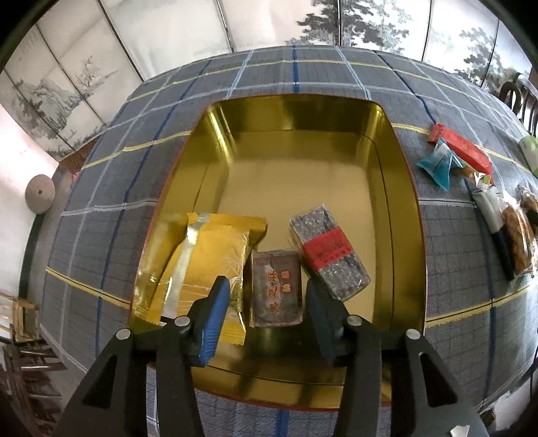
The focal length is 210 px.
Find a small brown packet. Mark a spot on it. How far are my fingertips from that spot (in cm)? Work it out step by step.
Where the fingertips would meet: at (267, 282), depth ~ 13.1 cm
Small brown packet: at (276, 292), depth ~ 12.4 cm
Ahead = object depth - fingertip depth = 12.4 - 13.1 = -0.7 cm
Right of the fingertips ~ 0.5 cm
Down from the fingertips ~ 0.5 cm
Straight-line distance = sqrt(ahead**2 + right**2 + down**2) = sqrt((-0.7)**2 + 0.5**2 + 0.5**2) = 1.0 cm
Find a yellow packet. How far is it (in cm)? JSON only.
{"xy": [208, 262], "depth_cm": 14.1}
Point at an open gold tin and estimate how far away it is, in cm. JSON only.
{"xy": [404, 202], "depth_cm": 12.4}
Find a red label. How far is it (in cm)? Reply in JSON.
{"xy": [326, 252], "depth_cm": 11.6}
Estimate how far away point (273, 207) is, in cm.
17.7
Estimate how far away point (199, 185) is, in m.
0.189
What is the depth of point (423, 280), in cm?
8.9
